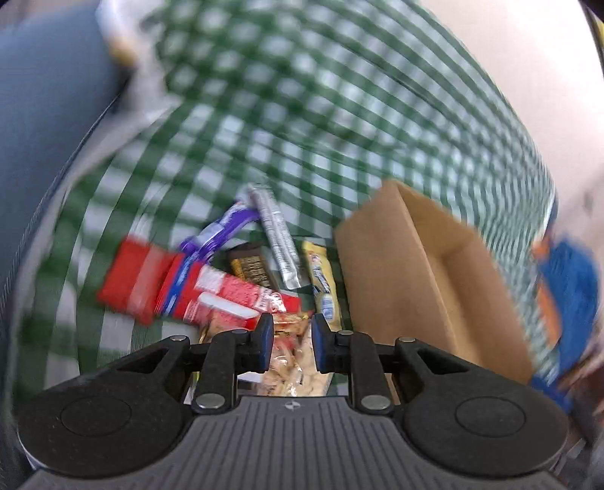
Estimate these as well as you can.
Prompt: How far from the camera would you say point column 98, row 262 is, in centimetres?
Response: Close to 22.5 centimetres.

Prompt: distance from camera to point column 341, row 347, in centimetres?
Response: Estimated at 10.2 centimetres.

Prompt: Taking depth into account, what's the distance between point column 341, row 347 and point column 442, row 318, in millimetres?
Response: Roughly 181 millimetres.

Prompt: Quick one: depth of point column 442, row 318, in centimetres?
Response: The depth is 23.4 centimetres.

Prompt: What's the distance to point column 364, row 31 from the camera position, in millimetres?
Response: 402 millimetres.

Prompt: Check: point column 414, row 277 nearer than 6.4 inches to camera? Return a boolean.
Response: False

